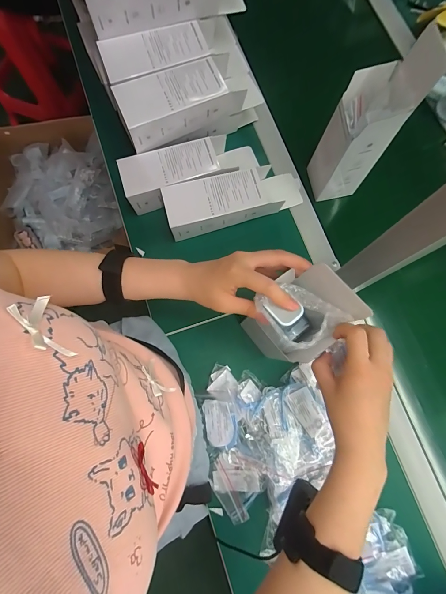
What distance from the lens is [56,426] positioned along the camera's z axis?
0.547ft

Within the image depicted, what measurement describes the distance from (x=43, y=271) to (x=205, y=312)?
0.846ft

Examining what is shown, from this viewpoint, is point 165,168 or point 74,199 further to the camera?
point 74,199

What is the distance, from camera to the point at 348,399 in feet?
0.94

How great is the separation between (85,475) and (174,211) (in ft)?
1.30

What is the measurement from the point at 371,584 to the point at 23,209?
1376 mm

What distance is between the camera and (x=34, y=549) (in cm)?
13.7

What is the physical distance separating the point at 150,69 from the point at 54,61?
1223 mm

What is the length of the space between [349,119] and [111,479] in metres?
0.51

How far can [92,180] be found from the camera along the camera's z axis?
3.629 feet

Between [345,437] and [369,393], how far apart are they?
4.8 centimetres

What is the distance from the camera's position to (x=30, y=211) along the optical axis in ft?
3.69

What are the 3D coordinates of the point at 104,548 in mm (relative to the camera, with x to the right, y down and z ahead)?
(-65, 139, 165)

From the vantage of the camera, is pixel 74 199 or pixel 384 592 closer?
pixel 384 592

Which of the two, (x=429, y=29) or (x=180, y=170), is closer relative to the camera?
(x=429, y=29)

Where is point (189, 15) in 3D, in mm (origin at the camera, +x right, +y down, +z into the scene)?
(-53, -441, 477)

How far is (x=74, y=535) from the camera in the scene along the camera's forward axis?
0.15m

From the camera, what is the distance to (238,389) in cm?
46.9

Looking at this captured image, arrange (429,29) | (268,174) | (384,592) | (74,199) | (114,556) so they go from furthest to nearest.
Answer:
(74,199) > (268,174) > (384,592) > (429,29) > (114,556)

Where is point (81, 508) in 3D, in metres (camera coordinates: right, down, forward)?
(-0.077, 0.116, 0.164)

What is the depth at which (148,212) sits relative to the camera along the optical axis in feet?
1.84

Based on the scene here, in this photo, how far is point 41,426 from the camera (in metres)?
0.16

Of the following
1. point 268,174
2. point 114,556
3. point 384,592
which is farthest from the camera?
point 268,174
